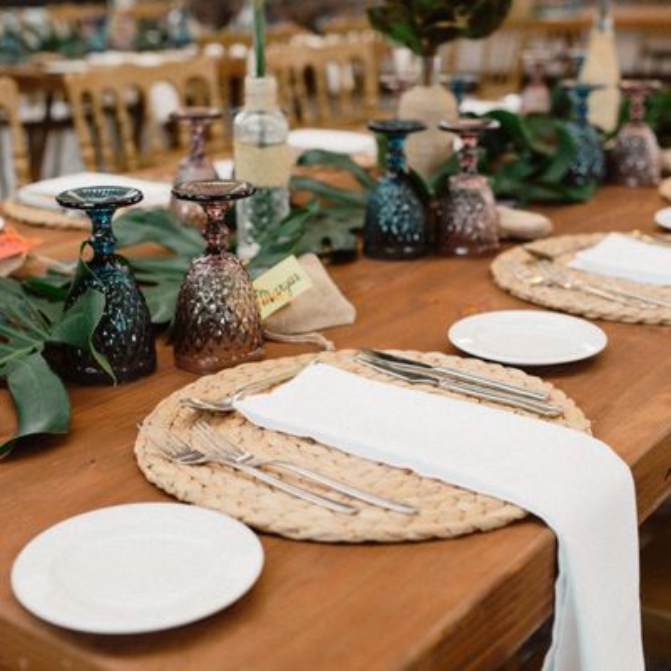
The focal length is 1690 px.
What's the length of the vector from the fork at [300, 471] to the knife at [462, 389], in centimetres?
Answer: 20.4 cm
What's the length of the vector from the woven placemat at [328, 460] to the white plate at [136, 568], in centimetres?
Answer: 20.8 cm
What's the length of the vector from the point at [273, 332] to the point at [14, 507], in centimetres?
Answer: 40.4 cm
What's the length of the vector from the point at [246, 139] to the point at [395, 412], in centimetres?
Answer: 54.5 cm
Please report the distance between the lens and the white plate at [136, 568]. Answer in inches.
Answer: 44.9 in
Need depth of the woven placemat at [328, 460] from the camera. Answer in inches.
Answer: 50.9 in
